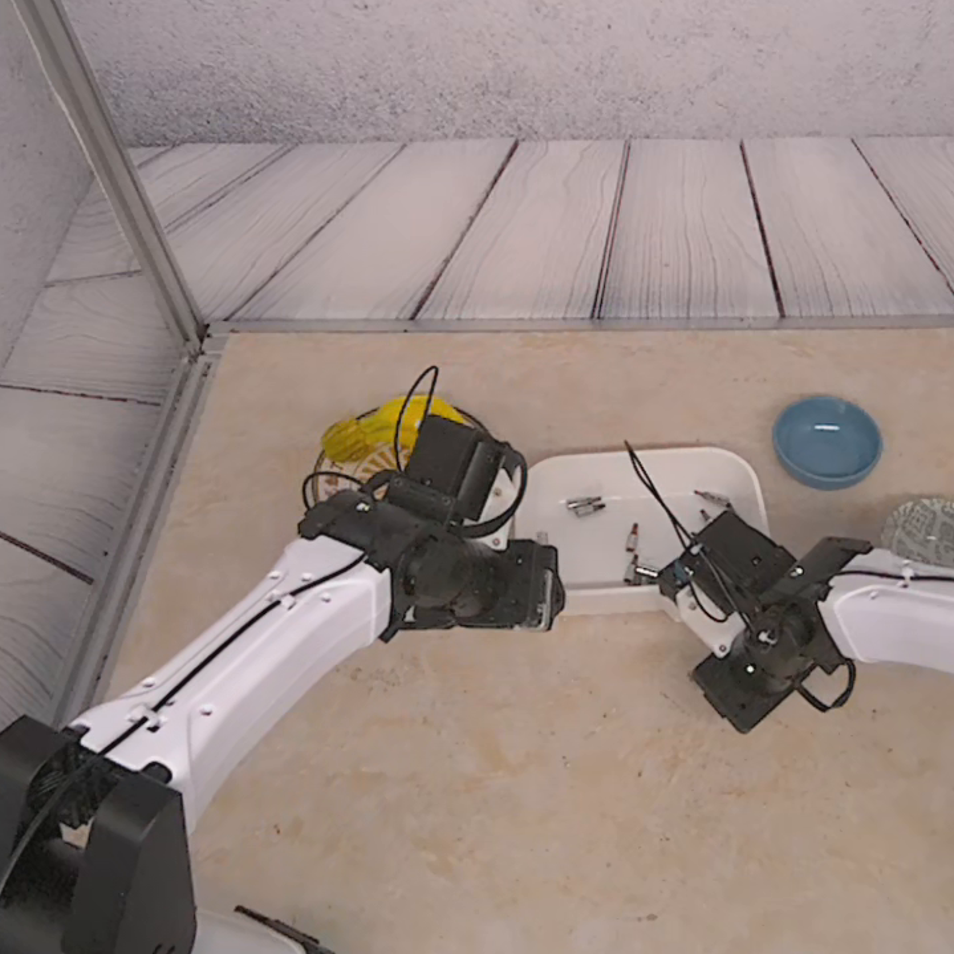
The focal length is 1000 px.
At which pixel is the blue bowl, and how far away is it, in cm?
(831, 445), 109.2 cm
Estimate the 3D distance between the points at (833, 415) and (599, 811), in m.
0.474
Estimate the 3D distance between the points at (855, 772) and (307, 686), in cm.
53.9
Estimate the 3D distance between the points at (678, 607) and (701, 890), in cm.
22.7
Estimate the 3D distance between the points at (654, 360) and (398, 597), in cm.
66.0
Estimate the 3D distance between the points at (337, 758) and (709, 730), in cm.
33.2
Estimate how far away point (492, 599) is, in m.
0.749
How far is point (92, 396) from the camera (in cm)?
105.4
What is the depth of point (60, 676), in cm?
99.1
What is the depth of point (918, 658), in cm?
61.5
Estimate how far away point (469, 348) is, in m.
1.224
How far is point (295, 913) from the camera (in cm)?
81.4
